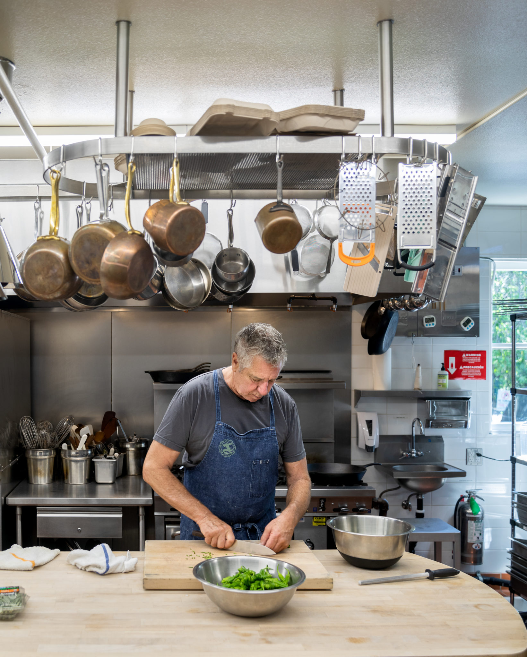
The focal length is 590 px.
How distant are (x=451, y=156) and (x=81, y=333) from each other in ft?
10.4

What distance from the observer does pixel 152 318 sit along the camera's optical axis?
4.44 metres

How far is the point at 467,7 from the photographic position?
7.55ft

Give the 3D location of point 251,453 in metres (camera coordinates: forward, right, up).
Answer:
(2.48, -0.05, -0.52)

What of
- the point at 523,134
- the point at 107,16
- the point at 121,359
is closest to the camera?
the point at 107,16

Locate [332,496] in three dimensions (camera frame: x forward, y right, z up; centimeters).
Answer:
(371, 43, -106)

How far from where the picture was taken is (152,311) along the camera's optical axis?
175 inches

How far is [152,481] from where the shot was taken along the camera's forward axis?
7.76 feet

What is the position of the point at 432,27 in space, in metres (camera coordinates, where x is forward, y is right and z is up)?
(2.46, 0.71, 1.26)

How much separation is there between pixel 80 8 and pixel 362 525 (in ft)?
7.44

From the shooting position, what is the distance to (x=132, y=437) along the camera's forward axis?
4.27 metres

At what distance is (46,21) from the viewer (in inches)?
94.1

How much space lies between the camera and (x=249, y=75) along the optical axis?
2973 mm

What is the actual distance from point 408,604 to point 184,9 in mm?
2287

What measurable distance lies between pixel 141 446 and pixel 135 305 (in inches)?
40.1

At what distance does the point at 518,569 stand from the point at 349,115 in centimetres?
354

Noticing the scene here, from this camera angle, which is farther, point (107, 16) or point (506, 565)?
point (506, 565)

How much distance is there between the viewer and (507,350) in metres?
5.07

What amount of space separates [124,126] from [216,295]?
53.9 inches

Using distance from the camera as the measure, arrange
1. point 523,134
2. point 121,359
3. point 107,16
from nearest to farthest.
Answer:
point 107,16 → point 523,134 → point 121,359

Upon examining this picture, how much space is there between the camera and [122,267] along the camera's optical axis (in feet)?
6.06

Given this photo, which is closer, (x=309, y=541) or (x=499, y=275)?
(x=309, y=541)

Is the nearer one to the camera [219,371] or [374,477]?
[219,371]
